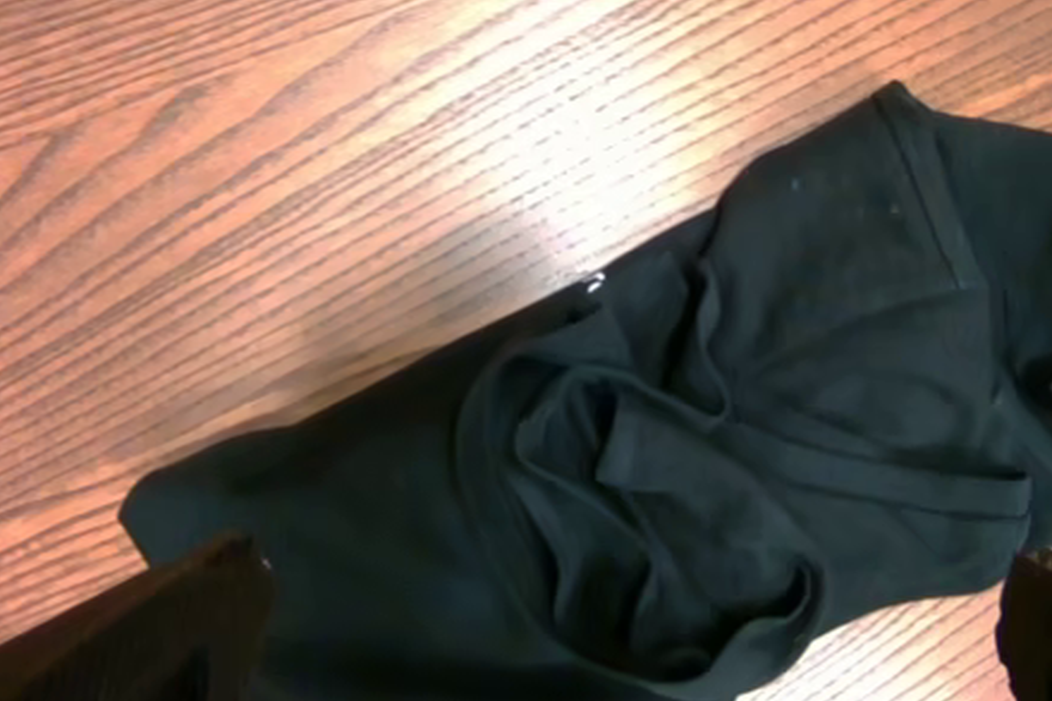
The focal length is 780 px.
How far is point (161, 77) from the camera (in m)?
0.288
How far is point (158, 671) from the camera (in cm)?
7.5
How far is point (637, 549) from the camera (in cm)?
26.9
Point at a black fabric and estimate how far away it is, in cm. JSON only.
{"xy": [732, 453], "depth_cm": 28.4}
